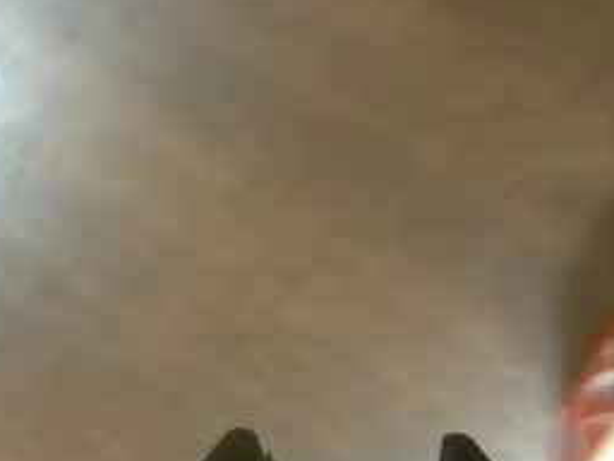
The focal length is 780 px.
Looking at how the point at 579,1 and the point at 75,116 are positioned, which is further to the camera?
the point at 75,116

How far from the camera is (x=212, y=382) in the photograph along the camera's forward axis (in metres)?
0.178

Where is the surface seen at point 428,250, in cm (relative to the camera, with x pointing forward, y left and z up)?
(14.9, -2.3, -0.4)

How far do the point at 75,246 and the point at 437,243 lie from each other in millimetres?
81

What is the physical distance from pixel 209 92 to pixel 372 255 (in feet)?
0.148

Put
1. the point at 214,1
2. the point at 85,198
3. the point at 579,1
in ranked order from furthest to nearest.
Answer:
1. the point at 85,198
2. the point at 214,1
3. the point at 579,1

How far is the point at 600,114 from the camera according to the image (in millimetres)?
130

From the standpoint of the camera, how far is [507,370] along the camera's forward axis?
154mm

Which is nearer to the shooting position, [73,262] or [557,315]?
[557,315]

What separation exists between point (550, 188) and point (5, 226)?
0.394 ft

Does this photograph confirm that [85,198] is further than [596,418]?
Yes

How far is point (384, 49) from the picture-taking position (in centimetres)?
13.8

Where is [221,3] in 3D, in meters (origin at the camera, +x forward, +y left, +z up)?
(0.144, 0.016, 0.043)

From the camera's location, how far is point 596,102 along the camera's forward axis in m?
0.130

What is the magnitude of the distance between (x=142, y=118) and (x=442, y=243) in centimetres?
6.5

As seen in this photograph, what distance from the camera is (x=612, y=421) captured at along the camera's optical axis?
0.123 m

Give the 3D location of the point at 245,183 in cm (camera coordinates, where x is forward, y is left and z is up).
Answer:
(15.7, 1.2, 1.0)

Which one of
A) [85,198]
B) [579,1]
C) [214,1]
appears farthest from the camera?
[85,198]

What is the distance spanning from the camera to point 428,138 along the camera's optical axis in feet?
0.463

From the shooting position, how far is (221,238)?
0.535 feet

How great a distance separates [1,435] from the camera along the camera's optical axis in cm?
20.6

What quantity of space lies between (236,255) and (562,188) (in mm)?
67
